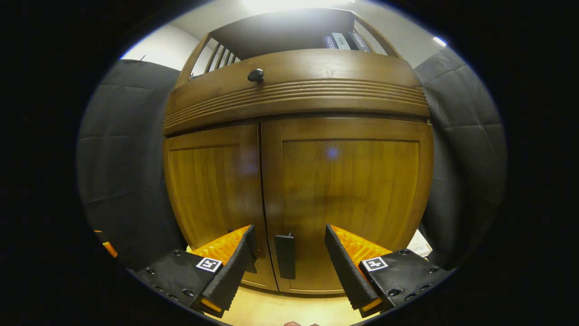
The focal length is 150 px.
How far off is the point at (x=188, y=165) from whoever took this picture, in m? 0.232 metres
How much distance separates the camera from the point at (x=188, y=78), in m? 0.257 metres
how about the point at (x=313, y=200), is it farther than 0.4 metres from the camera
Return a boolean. false
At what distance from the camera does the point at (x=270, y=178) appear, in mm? 207 millimetres
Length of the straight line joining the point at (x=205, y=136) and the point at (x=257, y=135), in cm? 10.1 centimetres
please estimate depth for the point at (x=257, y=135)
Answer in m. 0.204 metres
